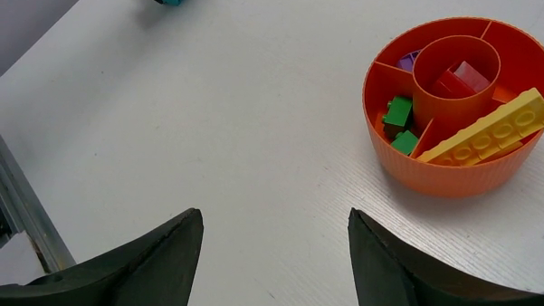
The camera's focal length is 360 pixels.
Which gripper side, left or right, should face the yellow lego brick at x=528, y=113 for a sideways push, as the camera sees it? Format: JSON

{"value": "right"}

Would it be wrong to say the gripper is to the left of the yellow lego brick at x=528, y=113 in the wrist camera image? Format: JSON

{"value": "no"}

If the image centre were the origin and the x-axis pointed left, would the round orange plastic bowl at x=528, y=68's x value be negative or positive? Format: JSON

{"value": "negative"}

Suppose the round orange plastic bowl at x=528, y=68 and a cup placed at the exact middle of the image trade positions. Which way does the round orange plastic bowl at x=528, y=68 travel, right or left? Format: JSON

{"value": "left"}

